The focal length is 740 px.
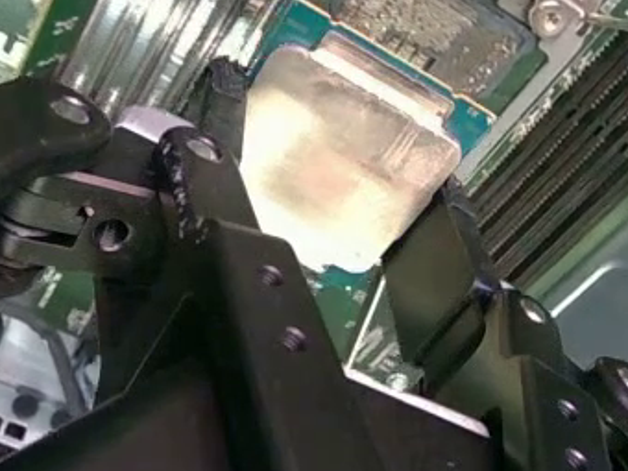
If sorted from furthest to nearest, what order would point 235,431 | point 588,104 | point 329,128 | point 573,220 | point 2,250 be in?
point 573,220
point 588,104
point 329,128
point 2,250
point 235,431

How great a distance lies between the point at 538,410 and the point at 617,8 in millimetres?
136

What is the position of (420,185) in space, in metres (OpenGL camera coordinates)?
(0.021, 0.010, -0.145)

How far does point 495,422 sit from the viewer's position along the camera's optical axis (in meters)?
0.097

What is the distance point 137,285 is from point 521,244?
0.155 m

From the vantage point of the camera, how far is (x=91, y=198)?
10.0 centimetres

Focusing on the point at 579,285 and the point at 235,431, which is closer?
the point at 235,431

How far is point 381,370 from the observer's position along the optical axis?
0.889ft

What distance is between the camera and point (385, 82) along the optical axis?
13.6cm

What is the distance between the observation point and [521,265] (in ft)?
0.778

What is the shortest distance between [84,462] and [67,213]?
4.5 cm

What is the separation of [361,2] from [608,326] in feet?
0.394

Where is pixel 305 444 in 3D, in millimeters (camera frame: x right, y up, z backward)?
(-1, -19, -67)

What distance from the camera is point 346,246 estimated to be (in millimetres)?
153

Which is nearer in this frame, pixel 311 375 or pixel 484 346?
pixel 311 375

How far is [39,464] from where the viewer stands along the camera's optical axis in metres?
0.061

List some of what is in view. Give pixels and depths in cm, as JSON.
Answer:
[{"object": "cpu", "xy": [344, 143], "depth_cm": 13.9}]

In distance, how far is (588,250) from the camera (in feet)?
0.769
